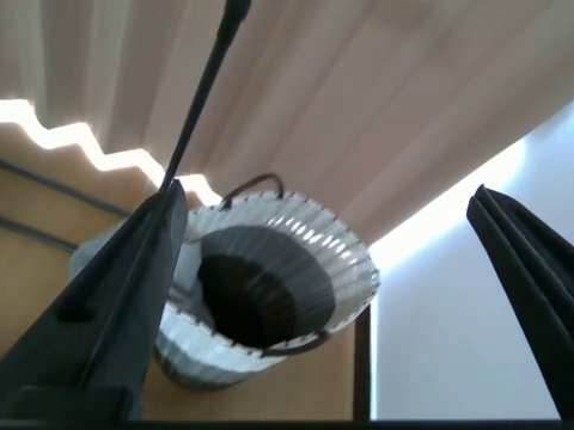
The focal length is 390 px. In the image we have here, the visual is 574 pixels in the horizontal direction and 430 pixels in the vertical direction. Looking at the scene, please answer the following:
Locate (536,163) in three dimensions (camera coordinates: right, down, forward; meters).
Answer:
(0.600, -0.125, 0.909)

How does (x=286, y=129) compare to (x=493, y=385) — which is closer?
(x=493, y=385)

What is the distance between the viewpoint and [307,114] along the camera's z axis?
1.11 meters

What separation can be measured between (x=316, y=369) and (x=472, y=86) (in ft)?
2.91

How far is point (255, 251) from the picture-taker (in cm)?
101.7

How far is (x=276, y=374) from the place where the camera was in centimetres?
109.6

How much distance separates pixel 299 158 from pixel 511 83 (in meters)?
0.62

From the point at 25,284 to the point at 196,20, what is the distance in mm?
731

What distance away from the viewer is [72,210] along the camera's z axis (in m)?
1.07

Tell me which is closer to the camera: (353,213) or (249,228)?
(249,228)

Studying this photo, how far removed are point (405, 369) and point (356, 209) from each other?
20.08 inches

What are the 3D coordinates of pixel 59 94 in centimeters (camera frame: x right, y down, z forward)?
(-61.1, -32.3, 106.6)

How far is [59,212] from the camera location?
1.05 metres

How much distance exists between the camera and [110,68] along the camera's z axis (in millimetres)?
998

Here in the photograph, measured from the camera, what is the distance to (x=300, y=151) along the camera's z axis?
1236 mm

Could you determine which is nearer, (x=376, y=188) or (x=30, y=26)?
(x=30, y=26)

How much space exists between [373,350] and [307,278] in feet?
1.30

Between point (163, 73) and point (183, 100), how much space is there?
0.09 m

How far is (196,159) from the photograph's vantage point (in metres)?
1.27

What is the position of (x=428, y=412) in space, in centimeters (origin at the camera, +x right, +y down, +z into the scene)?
(35.5, 49.6, 95.7)

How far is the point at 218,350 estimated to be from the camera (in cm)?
64.2
